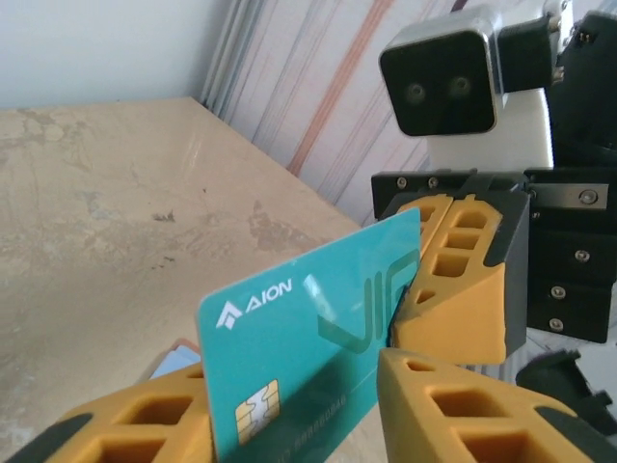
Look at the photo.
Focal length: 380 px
What three-part shift, in the hand's frame, reaches the teal credit card? In inches, please. -> left 0.1, up 0.8 and back 0.4
